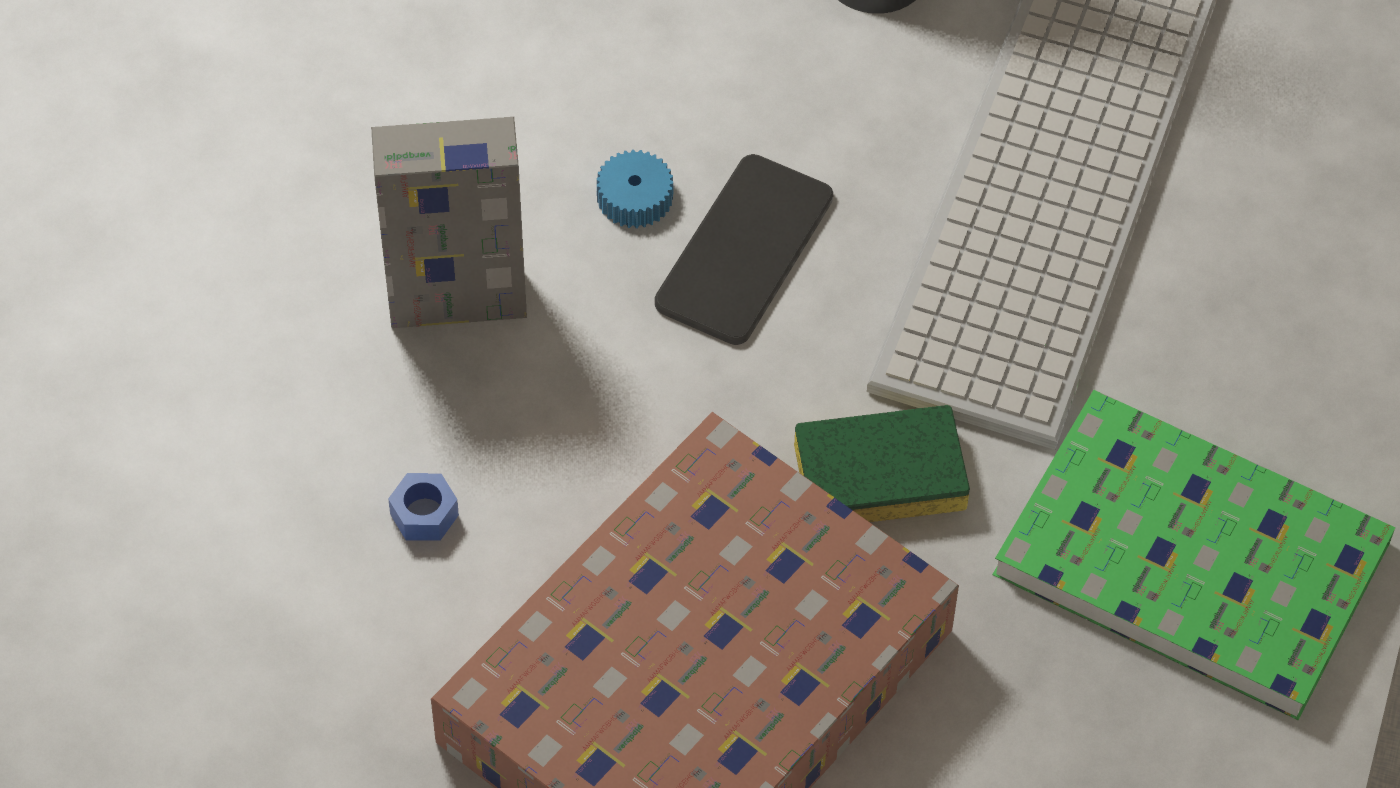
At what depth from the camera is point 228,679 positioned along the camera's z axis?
221.4 centimetres

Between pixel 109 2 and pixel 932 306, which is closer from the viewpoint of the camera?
pixel 932 306

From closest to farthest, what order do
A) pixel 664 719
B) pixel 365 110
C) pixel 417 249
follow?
1. pixel 664 719
2. pixel 417 249
3. pixel 365 110

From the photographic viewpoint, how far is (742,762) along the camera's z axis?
6.956ft

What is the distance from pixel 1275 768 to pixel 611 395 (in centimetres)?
49.6

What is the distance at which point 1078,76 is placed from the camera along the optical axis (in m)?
2.456

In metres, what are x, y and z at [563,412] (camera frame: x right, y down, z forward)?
(-0.090, 0.012, 2.323)

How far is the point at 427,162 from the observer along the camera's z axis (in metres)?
2.217

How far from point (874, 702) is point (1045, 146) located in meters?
0.452

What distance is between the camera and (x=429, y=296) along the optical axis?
2329 millimetres

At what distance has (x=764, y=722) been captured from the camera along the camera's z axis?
7.004ft

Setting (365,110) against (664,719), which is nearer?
(664,719)

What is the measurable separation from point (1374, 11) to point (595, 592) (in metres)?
0.749

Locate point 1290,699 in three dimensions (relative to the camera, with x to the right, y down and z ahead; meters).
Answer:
(0.367, 0.190, 2.195)

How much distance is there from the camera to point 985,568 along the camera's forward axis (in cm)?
226.3

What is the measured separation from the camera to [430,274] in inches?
90.85

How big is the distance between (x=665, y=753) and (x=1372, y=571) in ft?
1.555
